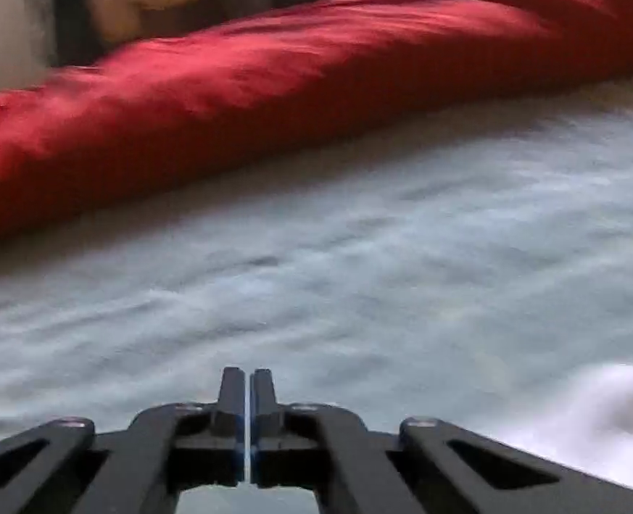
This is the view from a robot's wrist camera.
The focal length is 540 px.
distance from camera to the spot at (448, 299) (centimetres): 34.5
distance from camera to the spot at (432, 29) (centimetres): 61.2
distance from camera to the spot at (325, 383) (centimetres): 29.9
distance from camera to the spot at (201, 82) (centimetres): 59.2
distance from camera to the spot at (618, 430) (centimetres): 23.0
